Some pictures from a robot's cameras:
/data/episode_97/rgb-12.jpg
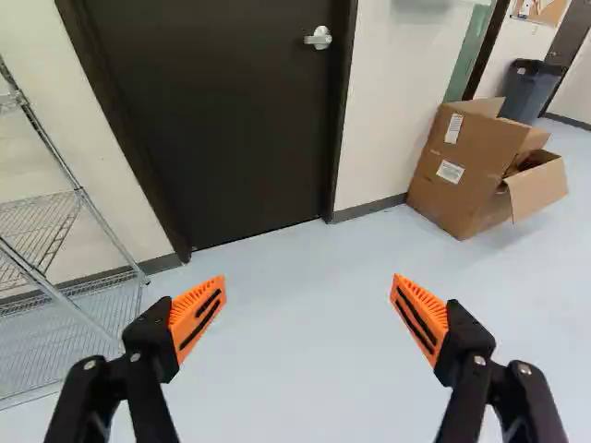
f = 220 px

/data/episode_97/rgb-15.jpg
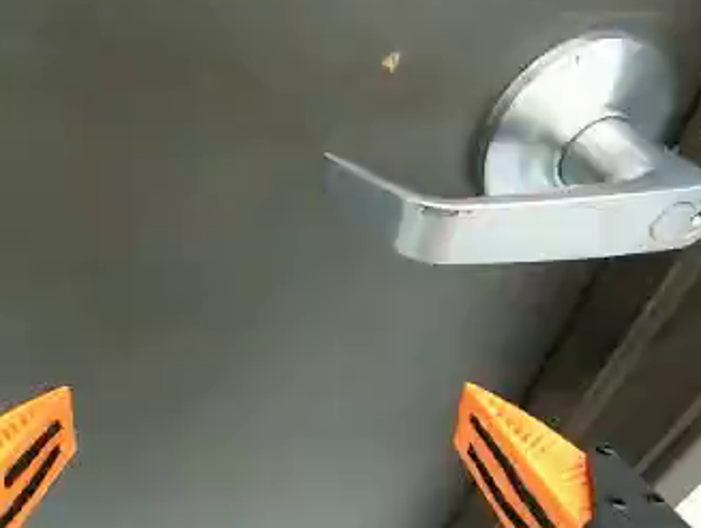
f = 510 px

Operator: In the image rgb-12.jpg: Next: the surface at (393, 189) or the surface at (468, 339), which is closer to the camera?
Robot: The closer one is the surface at (468, 339).
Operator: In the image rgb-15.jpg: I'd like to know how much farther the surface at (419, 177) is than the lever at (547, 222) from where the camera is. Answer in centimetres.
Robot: The gap is 5.6 centimeters.
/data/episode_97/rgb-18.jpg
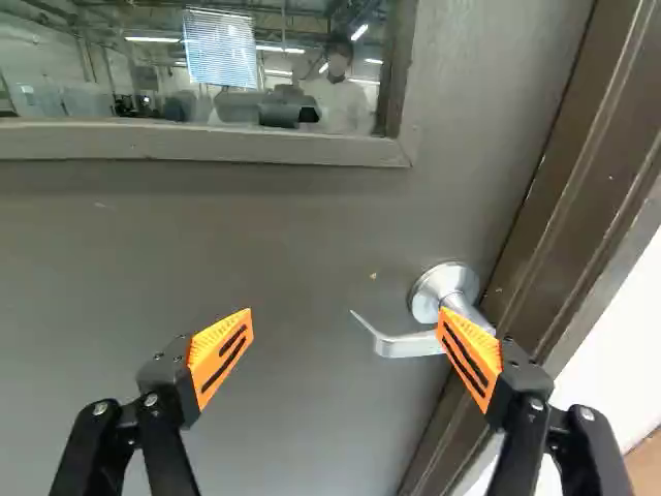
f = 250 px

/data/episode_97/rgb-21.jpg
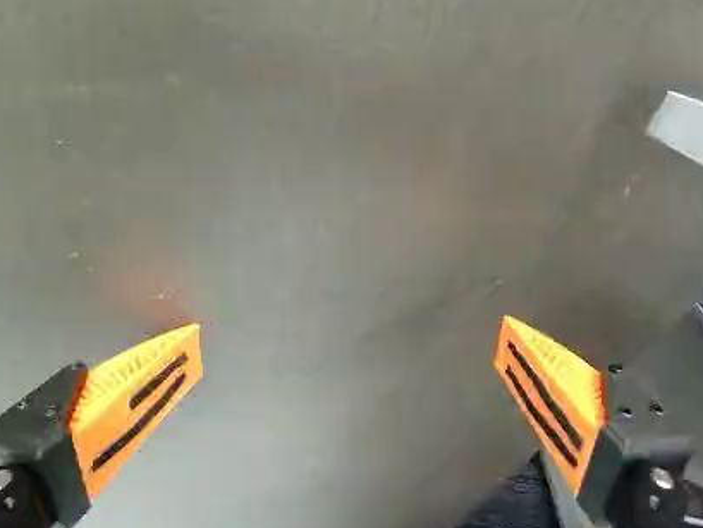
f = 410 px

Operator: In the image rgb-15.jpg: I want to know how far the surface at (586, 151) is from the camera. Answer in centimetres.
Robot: Roughly 22.9 centimeters.
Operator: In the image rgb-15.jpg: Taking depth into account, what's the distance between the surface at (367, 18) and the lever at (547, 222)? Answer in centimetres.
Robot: It's about 9.5 centimeters.
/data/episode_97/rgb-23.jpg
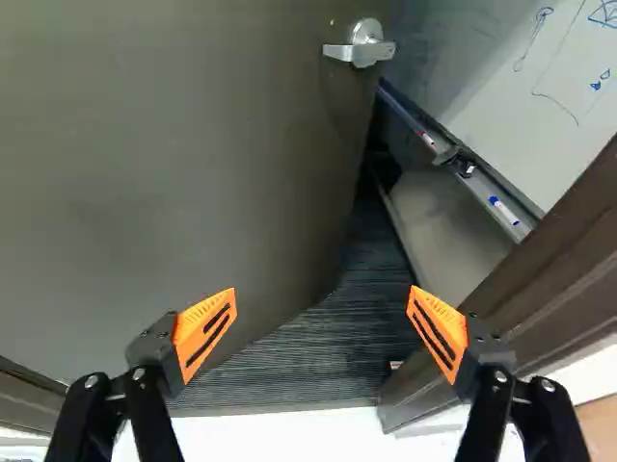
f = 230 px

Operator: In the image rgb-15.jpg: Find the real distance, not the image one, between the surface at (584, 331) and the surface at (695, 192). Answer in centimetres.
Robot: Around 15.4 centimeters, point to point.
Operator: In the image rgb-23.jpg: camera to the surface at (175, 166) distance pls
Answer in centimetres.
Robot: Estimated at 40.2 centimeters.
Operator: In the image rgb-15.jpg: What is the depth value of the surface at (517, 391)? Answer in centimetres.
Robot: It's about 37.8 centimeters away.
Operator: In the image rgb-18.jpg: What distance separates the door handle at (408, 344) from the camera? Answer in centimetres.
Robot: It's 22.2 centimeters away.
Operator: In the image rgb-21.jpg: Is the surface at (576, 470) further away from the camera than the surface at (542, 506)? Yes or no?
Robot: No.
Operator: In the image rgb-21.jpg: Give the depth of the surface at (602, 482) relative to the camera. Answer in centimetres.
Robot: It's roughly 12.1 centimeters from the lens.
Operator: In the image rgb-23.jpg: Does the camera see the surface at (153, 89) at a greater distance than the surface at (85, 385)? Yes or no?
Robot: Yes.
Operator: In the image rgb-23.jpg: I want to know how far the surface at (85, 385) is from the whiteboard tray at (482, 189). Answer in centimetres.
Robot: Around 93.5 centimeters.
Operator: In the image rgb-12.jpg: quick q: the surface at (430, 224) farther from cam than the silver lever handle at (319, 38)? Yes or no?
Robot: Yes.
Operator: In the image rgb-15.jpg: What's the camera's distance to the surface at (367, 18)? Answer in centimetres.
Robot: Looks like 19.1 centimeters.
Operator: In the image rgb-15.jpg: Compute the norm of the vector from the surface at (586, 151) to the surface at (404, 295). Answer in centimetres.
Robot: Looks like 10.5 centimeters.
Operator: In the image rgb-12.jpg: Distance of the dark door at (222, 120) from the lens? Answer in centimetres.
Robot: Close to 101.4 centimeters.
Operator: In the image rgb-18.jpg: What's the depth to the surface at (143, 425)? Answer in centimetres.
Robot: Maybe 9.4 centimeters.
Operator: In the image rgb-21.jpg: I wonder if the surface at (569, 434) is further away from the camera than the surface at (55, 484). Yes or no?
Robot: Yes.
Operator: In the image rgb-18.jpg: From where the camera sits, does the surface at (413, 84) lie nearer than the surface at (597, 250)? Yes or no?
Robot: Yes.
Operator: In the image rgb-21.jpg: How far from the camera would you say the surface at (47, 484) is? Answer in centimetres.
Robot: 10.4 centimeters from the camera.
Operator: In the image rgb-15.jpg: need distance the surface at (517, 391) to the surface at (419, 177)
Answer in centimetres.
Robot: They're about 20.5 centimeters apart.
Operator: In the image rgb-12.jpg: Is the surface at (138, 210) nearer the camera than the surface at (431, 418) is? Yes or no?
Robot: No.
